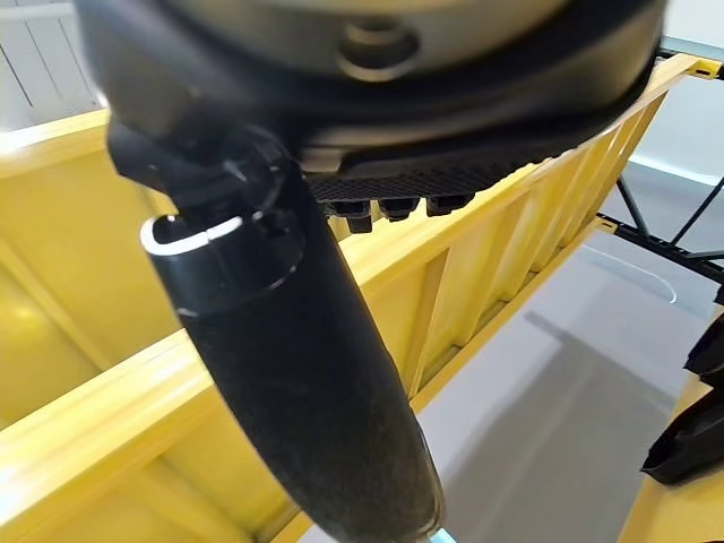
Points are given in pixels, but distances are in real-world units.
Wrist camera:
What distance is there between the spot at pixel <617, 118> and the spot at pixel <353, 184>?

They're about 4.5 centimetres apart.

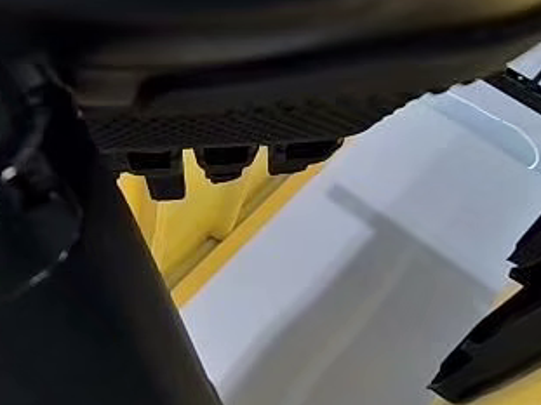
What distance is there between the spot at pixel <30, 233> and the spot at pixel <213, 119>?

They're about 2.7 centimetres apart.

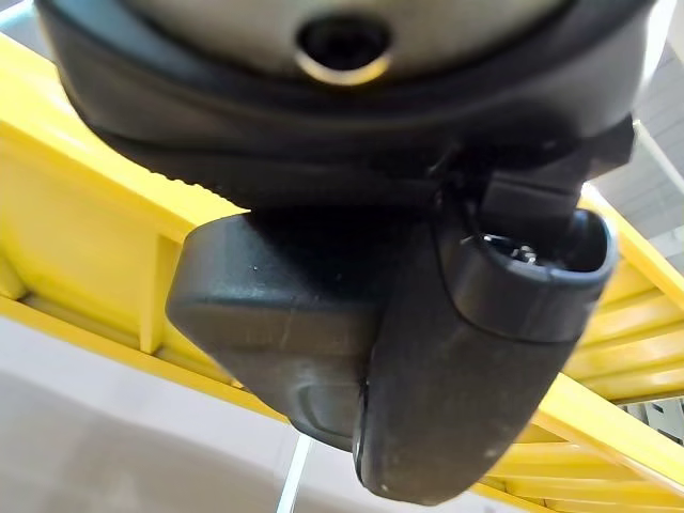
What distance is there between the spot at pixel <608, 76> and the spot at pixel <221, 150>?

They're about 6.3 centimetres apart.

